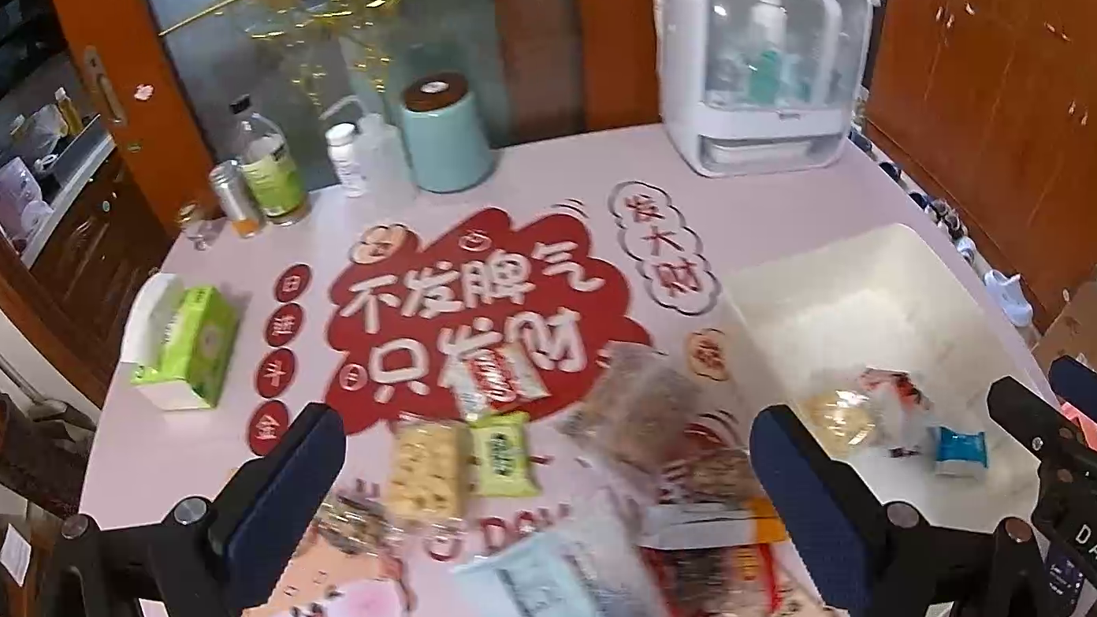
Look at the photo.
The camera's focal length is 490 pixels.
Q1. Could you tell me the width of the teal canister seen at x=451, y=155? Roughly is fine. Answer in a sentence.
A1. To grasp the teal canister seen at x=451, y=155, the gripper must open about 10 cm.

Q2. From the white dispenser seen at x=762, y=27, how far is the white bin seen at x=875, y=297? Roughly is fine. Answer in a sentence.
A2. The 3D distance between the white dispenser seen at x=762, y=27 and the white bin seen at x=875, y=297 comes to 34 cm.

Q3. Find the depth of the white bin seen at x=875, y=297. Roughly is fine. Answer in a sentence.
A3. From where the picture was taken, the white bin seen at x=875, y=297 is about 44 cm away.

